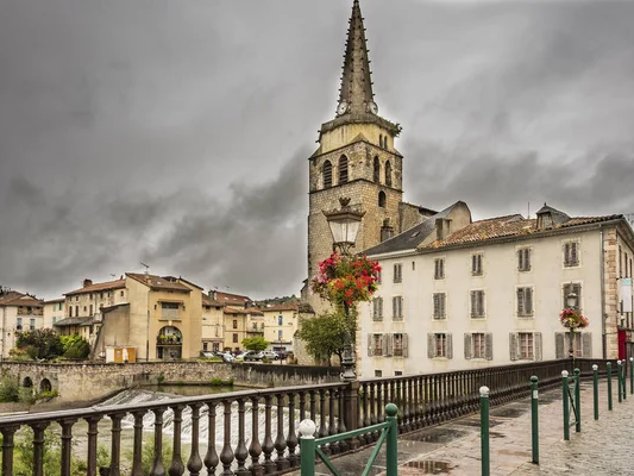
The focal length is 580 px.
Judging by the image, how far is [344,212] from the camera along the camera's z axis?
9148mm

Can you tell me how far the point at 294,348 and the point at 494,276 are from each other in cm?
2416

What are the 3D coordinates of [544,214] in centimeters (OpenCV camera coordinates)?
(1239, -127, 3147)

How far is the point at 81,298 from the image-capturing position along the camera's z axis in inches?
2718

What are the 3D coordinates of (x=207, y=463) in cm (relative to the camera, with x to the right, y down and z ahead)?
(-107, 220, 572)

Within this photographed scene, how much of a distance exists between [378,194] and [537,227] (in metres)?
24.7

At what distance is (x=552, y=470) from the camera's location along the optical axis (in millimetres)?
6852

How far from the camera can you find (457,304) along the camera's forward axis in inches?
1350

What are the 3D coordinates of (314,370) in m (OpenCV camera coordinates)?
(-0.17, 9.75, 42.89)

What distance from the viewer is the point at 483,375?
12.6 metres

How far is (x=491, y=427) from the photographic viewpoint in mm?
9771

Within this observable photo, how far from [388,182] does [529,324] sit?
28.1m

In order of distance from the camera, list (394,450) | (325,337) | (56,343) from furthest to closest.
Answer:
(56,343) → (325,337) → (394,450)

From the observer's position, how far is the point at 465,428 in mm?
9720

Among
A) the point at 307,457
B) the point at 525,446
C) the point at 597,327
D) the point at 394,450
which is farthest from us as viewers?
the point at 597,327

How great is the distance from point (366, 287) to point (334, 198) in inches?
1844

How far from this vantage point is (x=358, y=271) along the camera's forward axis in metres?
9.35

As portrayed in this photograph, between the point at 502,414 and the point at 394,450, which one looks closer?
the point at 394,450

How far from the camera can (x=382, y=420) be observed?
8.75 meters

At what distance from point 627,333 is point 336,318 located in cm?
2074

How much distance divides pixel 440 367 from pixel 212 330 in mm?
43130

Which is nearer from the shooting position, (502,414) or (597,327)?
(502,414)

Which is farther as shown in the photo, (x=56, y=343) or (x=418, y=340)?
(x=56, y=343)
